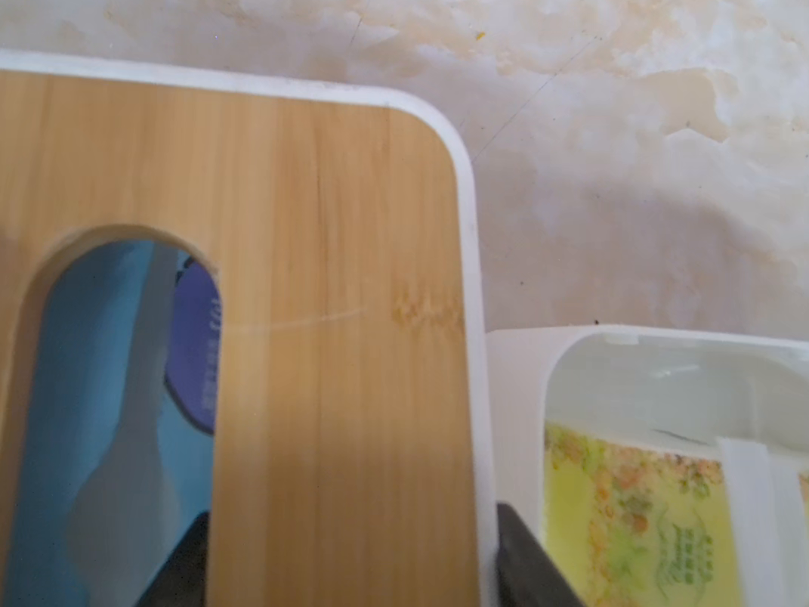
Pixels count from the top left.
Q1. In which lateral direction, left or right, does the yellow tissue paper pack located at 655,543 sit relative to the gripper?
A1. Right, I think.

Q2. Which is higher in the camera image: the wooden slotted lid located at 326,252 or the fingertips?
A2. The wooden slotted lid located at 326,252 is higher in the camera image.

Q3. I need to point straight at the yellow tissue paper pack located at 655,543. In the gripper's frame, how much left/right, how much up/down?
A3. It's 0.077 meters right and 0.030 meters down in the gripper's frame.

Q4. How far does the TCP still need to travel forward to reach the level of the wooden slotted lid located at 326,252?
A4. Approx. 0.017 meters.

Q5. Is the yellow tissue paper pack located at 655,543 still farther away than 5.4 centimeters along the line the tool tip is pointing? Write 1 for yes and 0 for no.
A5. 0

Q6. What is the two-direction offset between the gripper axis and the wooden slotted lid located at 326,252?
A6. The in-plane displacement from the gripper axis to the wooden slotted lid located at 326,252 amounts to 0.005 meters left and 0.049 meters up.

